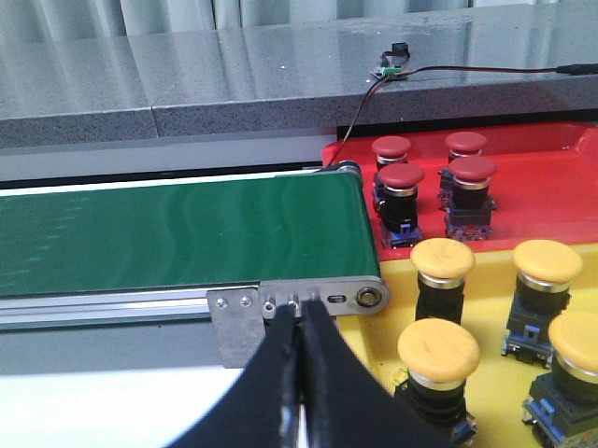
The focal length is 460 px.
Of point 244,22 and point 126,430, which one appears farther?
point 244,22

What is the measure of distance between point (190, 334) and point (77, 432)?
0.096 metres

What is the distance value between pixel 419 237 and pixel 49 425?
12.17 inches

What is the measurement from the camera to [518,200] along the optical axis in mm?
480

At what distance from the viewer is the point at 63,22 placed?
113.1 cm

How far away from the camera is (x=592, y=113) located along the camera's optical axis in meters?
0.557

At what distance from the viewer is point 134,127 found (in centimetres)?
56.1

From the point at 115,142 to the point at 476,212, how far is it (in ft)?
1.416

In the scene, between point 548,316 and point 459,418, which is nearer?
point 459,418

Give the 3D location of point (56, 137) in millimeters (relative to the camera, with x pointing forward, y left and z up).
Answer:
(572, 295, 93)

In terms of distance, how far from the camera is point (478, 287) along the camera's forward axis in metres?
0.353

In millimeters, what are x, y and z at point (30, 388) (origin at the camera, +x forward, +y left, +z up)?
(323, 185, -122)

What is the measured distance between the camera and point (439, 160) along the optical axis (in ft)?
1.874

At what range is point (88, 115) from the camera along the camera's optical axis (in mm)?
555

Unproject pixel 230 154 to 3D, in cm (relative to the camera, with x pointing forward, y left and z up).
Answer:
(59.2, 8.5, 7.6)

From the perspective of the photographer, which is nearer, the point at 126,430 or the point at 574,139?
the point at 126,430

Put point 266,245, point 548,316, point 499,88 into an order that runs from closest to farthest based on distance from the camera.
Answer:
point 548,316
point 266,245
point 499,88

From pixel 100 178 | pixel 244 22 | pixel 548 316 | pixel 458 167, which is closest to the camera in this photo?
pixel 548 316

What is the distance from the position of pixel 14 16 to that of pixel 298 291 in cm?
120.6

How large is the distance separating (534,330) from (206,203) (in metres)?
0.256

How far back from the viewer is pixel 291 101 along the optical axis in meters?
0.539

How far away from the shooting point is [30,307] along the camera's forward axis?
0.984 ft

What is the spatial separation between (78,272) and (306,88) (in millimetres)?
359
